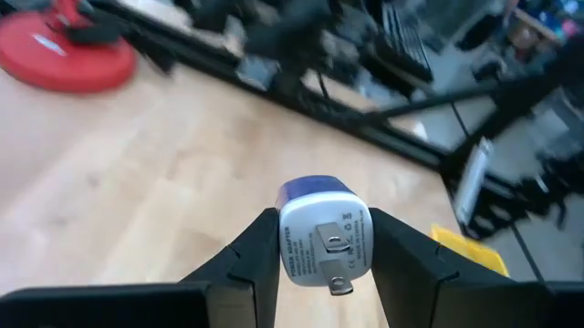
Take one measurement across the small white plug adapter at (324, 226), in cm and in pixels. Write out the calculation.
True size: about 3.7 cm
Endpoints: (324, 176), (324, 285)
Size in the image = 285 - 176 = 109 px
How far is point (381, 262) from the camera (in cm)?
8.7
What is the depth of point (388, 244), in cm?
8.2
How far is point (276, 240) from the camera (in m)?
0.085
